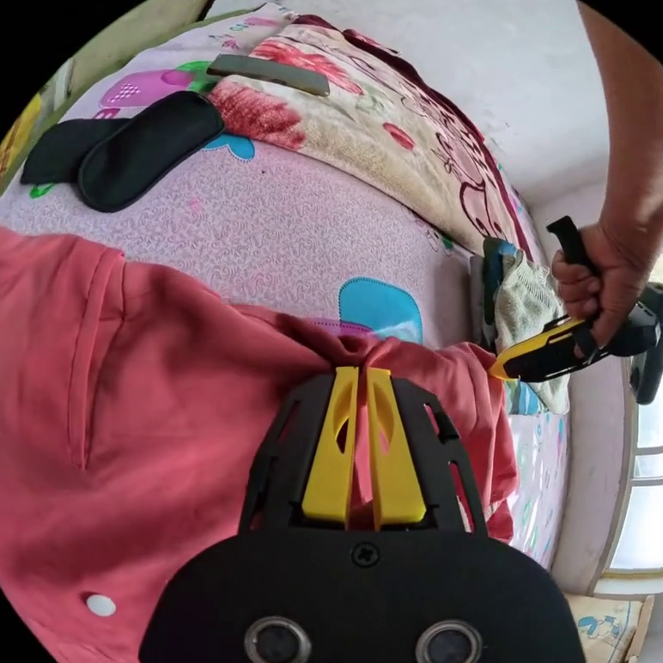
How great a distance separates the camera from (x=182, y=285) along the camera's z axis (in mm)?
170

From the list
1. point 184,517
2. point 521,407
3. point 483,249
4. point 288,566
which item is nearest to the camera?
point 288,566

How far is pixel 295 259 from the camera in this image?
287 mm

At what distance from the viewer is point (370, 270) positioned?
348 mm

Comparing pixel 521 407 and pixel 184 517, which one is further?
pixel 521 407

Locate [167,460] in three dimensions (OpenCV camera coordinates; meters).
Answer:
(-0.133, 0.095, 0.148)

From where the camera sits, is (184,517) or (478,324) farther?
(478,324)

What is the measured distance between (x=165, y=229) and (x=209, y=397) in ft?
0.601

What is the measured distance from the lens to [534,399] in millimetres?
410

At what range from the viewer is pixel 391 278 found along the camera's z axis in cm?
36.7

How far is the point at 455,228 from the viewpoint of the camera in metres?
0.489

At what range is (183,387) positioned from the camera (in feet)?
0.557

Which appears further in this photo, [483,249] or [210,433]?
[483,249]

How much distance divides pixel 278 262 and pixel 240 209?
0.274 ft

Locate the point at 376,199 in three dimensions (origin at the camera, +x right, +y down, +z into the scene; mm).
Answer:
(74, -235, 394)

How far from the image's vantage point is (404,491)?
0.057 metres

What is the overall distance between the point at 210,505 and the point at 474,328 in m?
0.528

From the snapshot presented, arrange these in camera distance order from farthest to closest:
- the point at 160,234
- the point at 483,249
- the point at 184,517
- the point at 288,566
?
1. the point at 483,249
2. the point at 160,234
3. the point at 184,517
4. the point at 288,566

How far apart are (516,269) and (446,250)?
0.160 metres

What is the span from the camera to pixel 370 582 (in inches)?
1.24

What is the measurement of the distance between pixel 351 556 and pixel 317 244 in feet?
1.040

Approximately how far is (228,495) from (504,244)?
67.2cm

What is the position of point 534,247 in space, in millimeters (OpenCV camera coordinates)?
(1531, -716, 1404)
